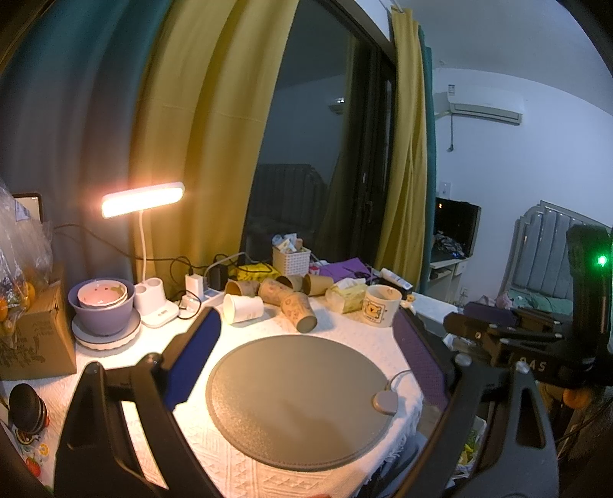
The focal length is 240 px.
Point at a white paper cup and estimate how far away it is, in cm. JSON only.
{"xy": [242, 308], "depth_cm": 50.8}
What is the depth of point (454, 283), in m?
1.767
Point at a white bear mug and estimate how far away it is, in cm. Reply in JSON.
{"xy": [381, 305], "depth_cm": 54.8}
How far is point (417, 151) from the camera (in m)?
1.225
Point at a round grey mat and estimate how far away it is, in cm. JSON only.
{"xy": [299, 398], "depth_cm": 32.1}
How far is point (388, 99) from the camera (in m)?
1.239
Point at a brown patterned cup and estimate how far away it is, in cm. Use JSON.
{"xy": [300, 317], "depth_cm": 50.7}
